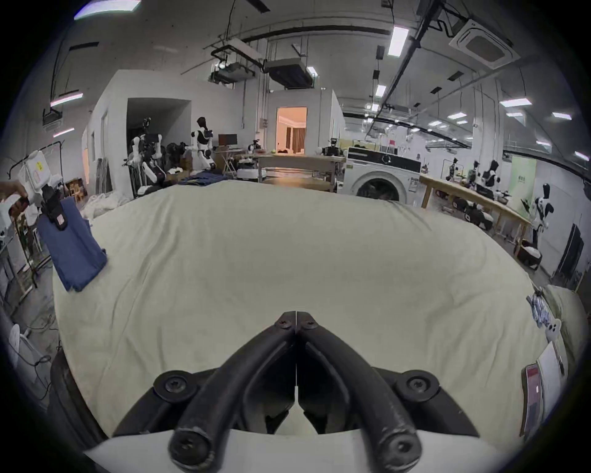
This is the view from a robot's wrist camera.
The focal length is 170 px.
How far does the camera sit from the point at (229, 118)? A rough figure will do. 16 feet
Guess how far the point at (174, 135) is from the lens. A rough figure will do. 12 feet
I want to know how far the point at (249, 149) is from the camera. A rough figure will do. 11 feet
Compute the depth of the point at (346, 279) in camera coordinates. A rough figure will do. 1 foot
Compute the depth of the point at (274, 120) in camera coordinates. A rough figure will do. 18 feet
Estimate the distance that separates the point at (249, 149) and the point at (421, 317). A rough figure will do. 13 feet
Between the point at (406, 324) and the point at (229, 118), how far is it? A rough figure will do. 22 feet
